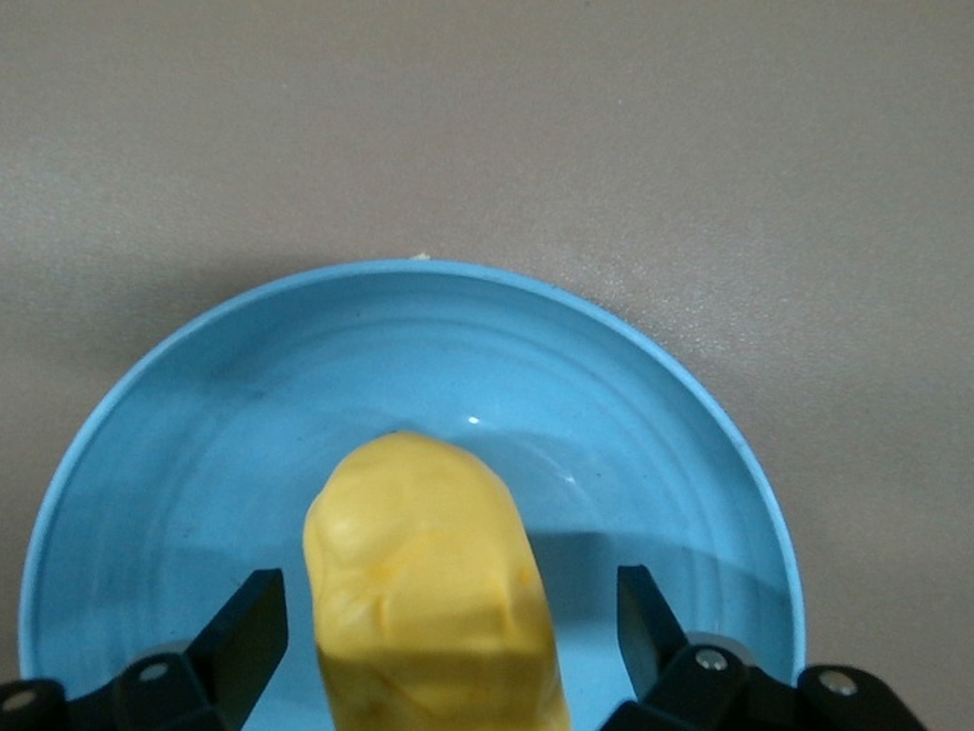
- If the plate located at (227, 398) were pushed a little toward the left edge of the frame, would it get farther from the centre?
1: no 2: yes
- 2
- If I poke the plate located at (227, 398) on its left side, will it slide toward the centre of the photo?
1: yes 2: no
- 1
